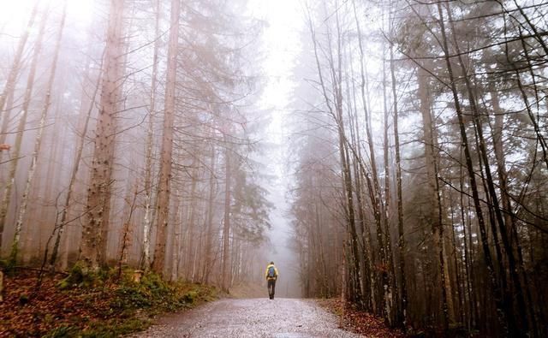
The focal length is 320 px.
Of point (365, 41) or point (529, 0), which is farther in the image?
point (365, 41)

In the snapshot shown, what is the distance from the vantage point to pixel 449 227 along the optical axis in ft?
47.2

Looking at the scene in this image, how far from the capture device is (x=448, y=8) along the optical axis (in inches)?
182

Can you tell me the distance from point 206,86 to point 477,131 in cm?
945

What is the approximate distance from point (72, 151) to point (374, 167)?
1100 inches

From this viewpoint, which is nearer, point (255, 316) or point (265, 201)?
point (255, 316)

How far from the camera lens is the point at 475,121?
4.57 metres

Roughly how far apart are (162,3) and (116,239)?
2219 cm

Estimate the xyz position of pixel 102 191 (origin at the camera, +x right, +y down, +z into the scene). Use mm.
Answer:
(-4057, 526, 7500)

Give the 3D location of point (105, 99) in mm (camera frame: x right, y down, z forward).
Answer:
(-4157, -1713, 7840)

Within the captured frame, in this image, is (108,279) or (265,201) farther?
(265,201)

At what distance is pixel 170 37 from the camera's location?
34.6ft

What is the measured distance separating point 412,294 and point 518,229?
657 centimetres

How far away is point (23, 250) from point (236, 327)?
14.0 meters

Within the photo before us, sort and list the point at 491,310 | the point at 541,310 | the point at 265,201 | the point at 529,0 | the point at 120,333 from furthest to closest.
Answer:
the point at 265,201 > the point at 491,310 > the point at 541,310 > the point at 529,0 > the point at 120,333

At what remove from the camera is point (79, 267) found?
23.4ft

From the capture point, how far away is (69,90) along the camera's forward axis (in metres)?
24.1

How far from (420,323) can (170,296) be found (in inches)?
358

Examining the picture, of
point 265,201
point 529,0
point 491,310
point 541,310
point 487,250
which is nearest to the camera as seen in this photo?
point 487,250

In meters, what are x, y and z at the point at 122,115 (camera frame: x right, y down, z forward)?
(-9.14, -3.26, 19.20)

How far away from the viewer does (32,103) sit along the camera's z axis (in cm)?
1817

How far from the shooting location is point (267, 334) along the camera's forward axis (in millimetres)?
5910

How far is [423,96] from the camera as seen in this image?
35.5 ft
